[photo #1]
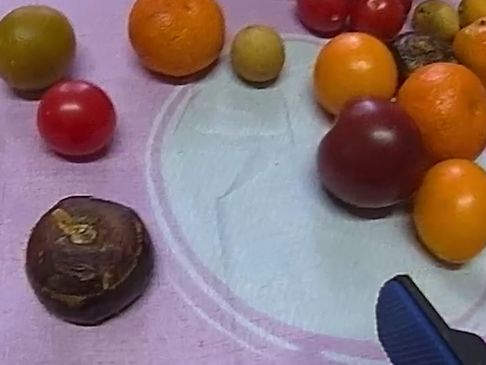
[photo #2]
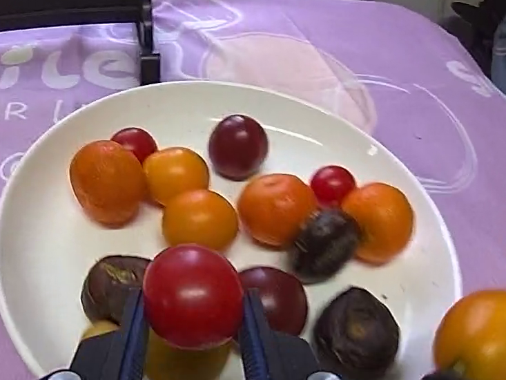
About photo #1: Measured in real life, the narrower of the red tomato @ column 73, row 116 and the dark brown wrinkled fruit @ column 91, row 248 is the red tomato.
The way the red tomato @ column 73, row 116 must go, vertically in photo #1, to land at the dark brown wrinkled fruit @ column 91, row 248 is down.
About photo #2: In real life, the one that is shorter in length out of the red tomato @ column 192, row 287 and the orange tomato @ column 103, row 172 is the red tomato.
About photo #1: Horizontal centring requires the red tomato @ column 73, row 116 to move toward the right.
